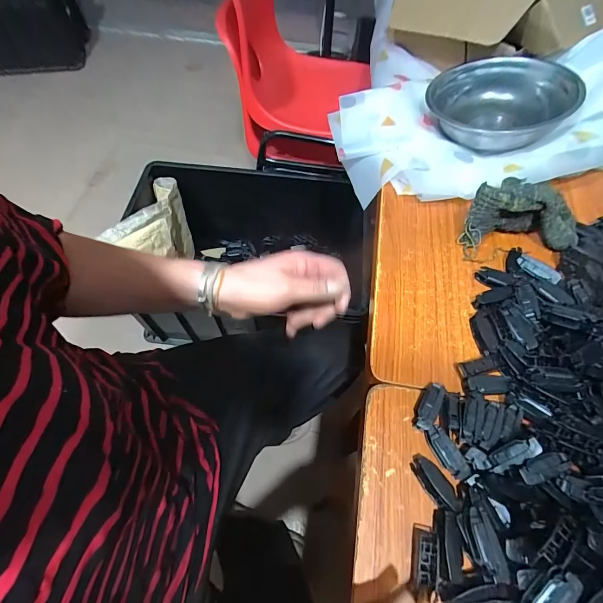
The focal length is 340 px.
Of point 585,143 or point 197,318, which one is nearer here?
point 585,143

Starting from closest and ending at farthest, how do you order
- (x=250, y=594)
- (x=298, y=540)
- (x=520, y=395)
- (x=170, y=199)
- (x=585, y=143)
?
1. (x=520, y=395)
2. (x=585, y=143)
3. (x=250, y=594)
4. (x=298, y=540)
5. (x=170, y=199)

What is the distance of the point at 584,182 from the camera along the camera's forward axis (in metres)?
0.52

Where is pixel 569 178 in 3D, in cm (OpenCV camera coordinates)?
(40.3, -18.5, 51.5)

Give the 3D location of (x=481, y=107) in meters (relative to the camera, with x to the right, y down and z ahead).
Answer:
(0.292, -0.315, 0.555)

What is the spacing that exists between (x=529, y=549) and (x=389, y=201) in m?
0.40

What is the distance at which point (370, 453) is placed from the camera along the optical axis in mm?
327

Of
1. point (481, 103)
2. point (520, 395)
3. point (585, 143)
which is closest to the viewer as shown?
point (520, 395)

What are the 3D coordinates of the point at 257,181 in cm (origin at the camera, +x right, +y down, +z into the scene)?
(-11.7, -31.4, 90.0)

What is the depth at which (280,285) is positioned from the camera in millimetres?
326

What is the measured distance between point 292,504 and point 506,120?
2.891 ft

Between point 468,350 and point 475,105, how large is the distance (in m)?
0.42

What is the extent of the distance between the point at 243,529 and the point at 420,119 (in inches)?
33.09

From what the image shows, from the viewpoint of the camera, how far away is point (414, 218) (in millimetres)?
471

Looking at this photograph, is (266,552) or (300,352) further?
(266,552)

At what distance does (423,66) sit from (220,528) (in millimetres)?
945

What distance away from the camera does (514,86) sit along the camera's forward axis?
0.54m

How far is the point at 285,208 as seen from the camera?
2.954 feet

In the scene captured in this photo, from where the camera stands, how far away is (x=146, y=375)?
417 mm

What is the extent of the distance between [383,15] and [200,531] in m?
1.16

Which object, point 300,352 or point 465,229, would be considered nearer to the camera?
point 465,229

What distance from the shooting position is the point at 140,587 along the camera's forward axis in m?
0.30

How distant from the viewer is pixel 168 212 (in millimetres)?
838
